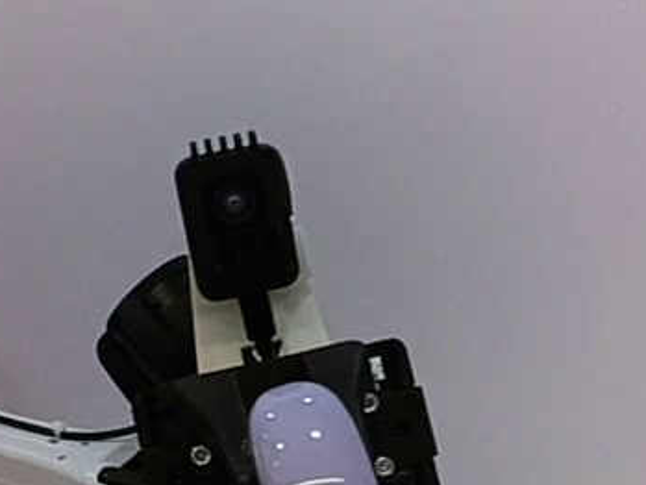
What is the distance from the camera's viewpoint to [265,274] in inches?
8.48

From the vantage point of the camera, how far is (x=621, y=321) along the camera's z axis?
2.163ft

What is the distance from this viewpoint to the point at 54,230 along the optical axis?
1.999ft

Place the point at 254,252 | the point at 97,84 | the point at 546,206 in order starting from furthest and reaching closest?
the point at 546,206
the point at 97,84
the point at 254,252

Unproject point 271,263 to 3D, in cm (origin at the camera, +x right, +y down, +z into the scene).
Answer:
(-1.8, 0.7, 21.6)

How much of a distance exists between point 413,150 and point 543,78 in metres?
0.165

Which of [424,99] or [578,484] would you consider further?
[578,484]

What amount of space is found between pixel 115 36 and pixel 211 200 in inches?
18.41

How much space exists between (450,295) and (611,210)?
0.682ft

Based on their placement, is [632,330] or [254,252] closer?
[254,252]

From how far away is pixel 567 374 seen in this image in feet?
2.162

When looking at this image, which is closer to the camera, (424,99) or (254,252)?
(254,252)

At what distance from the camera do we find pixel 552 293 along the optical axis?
65.0 cm

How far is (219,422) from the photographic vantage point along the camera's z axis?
172 millimetres

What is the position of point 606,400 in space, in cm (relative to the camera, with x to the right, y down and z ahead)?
(32.7, 18.3, 66.6)

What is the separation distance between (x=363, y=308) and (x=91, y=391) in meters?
0.300

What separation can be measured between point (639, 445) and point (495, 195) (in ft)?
1.189

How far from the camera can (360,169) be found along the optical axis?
62.6cm

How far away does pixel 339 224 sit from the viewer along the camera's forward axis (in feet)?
2.061

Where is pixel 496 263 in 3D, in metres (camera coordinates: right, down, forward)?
(0.181, 0.022, 0.643)

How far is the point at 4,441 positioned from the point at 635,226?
645mm

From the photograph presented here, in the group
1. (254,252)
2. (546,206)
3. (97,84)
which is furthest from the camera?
(546,206)

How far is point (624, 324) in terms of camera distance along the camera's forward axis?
0.660 metres
